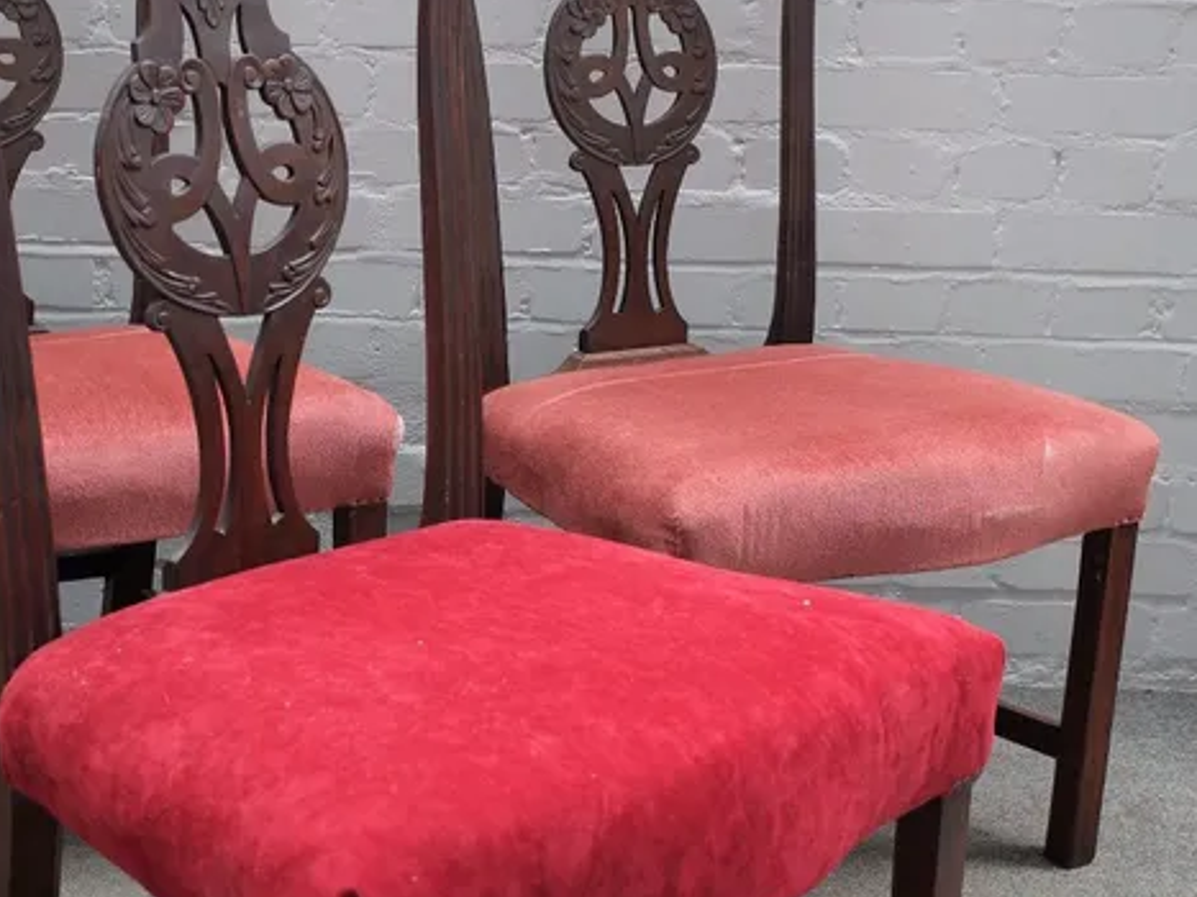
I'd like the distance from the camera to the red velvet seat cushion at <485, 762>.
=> 6.6 feet.
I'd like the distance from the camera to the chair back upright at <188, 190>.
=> 7.6 feet.
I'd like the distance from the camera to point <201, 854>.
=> 6.6 feet.
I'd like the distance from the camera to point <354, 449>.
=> 9.6 feet.
